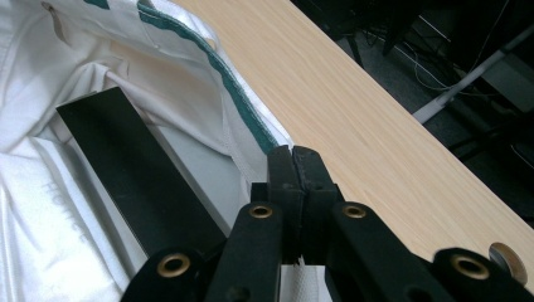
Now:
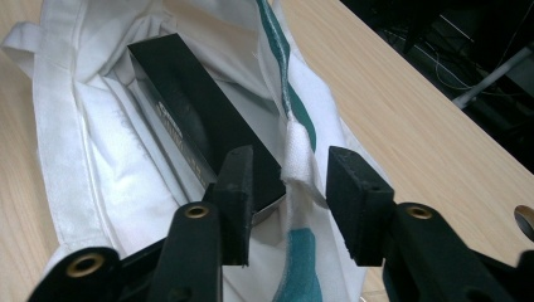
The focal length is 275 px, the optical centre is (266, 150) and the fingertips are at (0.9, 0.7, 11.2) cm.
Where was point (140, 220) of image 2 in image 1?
out of view
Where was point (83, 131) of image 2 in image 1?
[3, 211]
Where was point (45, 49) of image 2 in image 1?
out of view
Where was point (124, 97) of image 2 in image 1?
[59, 161]
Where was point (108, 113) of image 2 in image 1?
[37, 189]
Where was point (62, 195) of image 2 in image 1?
out of view
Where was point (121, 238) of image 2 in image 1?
out of view
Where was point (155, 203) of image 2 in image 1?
[93, 295]
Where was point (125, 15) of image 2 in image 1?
[63, 63]
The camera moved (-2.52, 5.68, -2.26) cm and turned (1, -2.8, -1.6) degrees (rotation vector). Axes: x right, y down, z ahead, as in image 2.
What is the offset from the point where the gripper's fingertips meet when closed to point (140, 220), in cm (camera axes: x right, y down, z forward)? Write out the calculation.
In image 1: out of view, so can't triangulate
Estimated depth: about 19.5 cm
Right of the camera = (x - centre x) * depth / focal length = (140 - 266) * 19.5 / 275 = -8.9 cm
Down from the camera = (y - centre y) * depth / focal length = (220 - 150) * 19.5 / 275 = 5.0 cm
From the fingertips = (right, down, depth) - fingertips = (-8.9, 5.0, 19.5) - (0.9, 0.7, 11.2) = (-9.8, 4.3, 8.3) cm
Is that point where the fingertips would close? no
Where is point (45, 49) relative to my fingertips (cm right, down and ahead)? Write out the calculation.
In image 1: out of view, so can't triangulate
Estimated depth: about 21.7 cm
Right of the camera: about -17.6 cm
Down from the camera: about -8.1 cm
From the fingertips = (right, down, depth) - fingertips = (-17.6, -8.1, 21.7) - (0.9, 0.7, 11.2) = (-18.5, -8.8, 10.5) cm
Is that point where the fingertips would close? no
